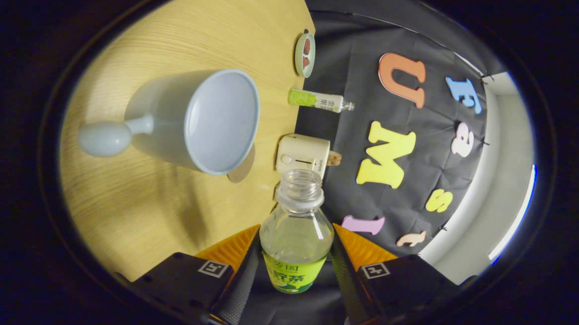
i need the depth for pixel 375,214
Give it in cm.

75.7

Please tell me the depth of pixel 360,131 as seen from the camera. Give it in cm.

65.2

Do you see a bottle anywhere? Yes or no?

yes

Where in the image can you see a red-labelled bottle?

not in view

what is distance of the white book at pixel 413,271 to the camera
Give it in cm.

not visible

